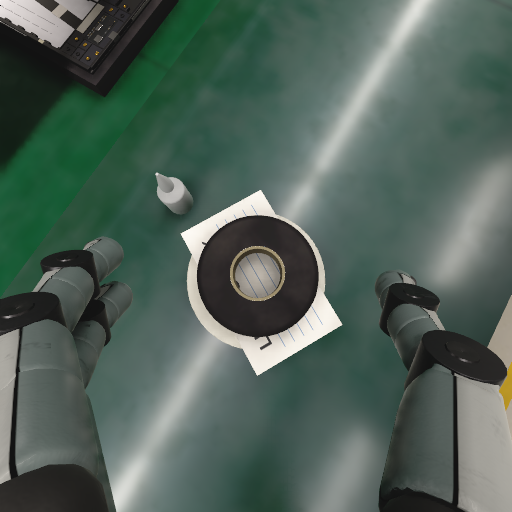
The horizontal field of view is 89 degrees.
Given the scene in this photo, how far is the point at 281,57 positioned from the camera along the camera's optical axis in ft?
0.98

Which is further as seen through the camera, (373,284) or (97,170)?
(97,170)

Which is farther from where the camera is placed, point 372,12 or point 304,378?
point 372,12

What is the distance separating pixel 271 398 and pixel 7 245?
30.8 cm

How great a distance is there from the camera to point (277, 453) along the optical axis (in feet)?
0.77

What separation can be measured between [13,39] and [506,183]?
21.89 inches

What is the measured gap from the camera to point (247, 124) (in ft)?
0.94

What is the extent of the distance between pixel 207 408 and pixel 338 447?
0.408ft

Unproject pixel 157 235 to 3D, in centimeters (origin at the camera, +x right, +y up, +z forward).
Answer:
(-10.2, 2.1, 26.8)

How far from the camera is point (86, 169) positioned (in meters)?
0.28

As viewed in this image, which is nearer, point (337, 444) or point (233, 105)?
point (337, 444)

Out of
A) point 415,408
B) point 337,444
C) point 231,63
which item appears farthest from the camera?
point 231,63

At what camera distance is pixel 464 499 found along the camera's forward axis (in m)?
0.04

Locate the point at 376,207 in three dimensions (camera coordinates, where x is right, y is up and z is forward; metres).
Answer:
(0.125, 0.050, 0.269)

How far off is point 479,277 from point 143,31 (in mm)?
444

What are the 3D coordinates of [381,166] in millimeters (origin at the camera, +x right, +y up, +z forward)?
(134, 95, 276)

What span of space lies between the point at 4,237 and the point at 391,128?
0.43 meters

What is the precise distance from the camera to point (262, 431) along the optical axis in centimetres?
23.8

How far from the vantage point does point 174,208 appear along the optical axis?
0.25m

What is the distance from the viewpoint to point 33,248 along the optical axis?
0.27 meters

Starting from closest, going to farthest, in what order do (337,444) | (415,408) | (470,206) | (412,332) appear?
(415,408) < (412,332) < (337,444) < (470,206)

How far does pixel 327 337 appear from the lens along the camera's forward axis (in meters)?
0.25

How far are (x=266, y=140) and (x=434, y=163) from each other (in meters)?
0.18
